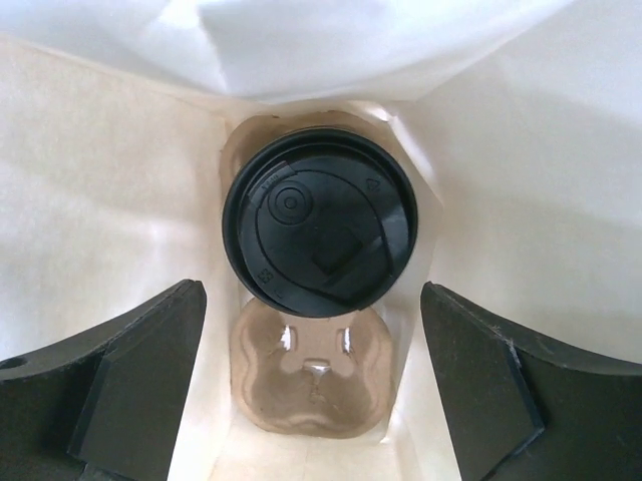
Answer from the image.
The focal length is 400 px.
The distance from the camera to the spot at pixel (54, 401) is 64 millimeters.
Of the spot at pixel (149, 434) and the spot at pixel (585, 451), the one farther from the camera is the spot at pixel (149, 434).
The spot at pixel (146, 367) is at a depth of 99 millimeters.
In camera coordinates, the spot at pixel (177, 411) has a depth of 120 millimeters.
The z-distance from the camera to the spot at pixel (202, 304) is 146 millimeters.
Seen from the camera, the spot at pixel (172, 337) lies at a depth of 116 millimeters.
